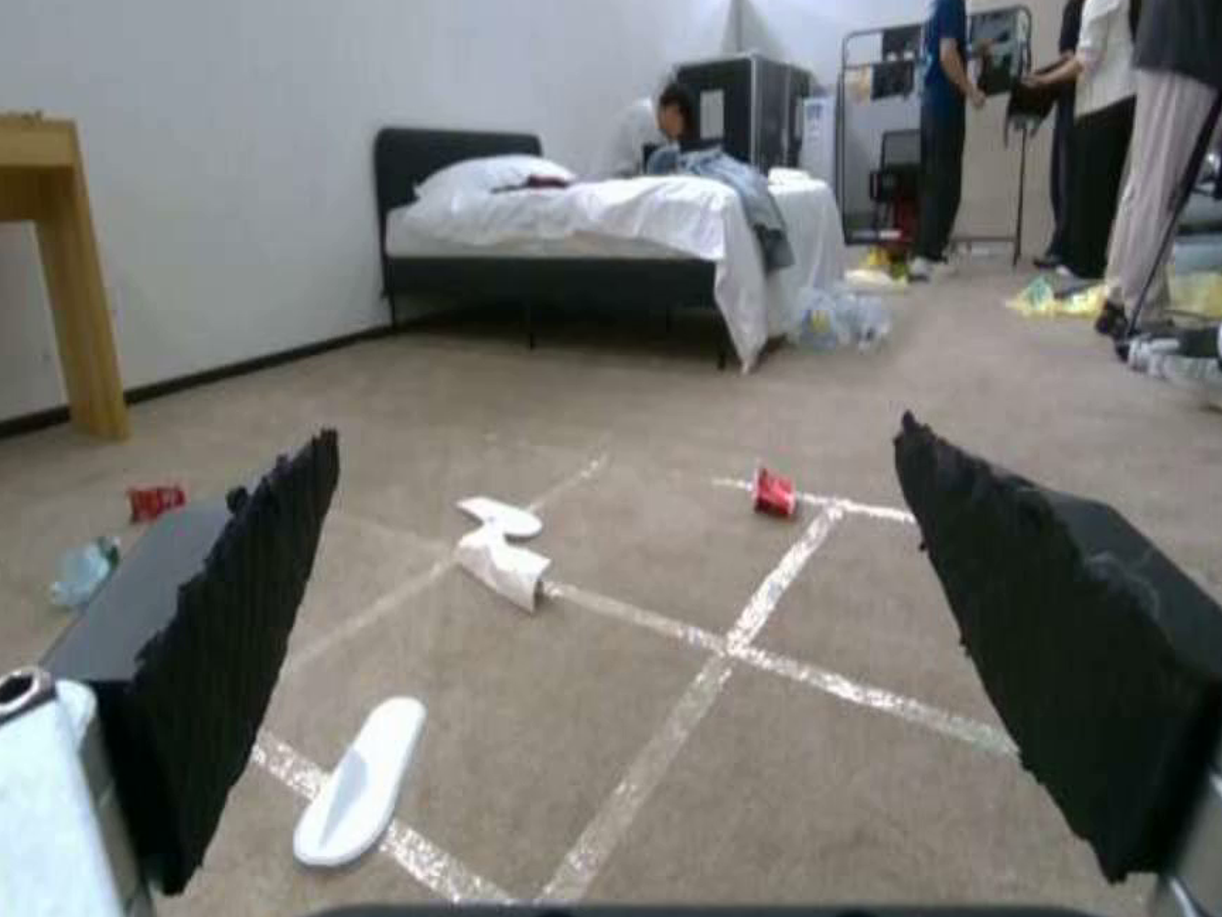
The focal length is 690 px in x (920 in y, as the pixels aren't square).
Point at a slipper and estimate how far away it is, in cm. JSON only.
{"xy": [345, 822], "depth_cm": 82.8}
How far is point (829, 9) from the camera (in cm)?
631.0
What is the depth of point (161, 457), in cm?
213.2
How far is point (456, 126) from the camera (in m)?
4.100
